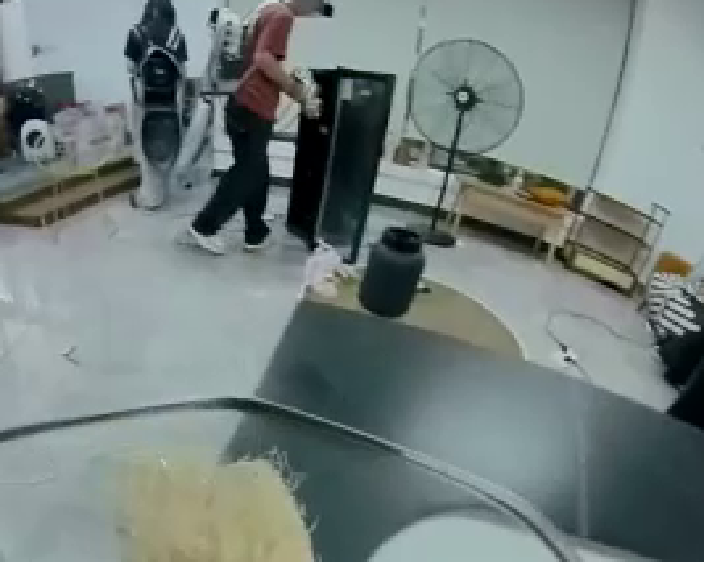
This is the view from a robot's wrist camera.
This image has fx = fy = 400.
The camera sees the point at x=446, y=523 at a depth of 20.3 cm.
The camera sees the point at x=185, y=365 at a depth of 142.2 cm.
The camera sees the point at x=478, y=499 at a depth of 22.5 cm.
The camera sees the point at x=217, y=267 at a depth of 224.9 cm.
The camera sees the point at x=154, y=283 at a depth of 195.5 cm.
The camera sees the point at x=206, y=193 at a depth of 361.9 cm.
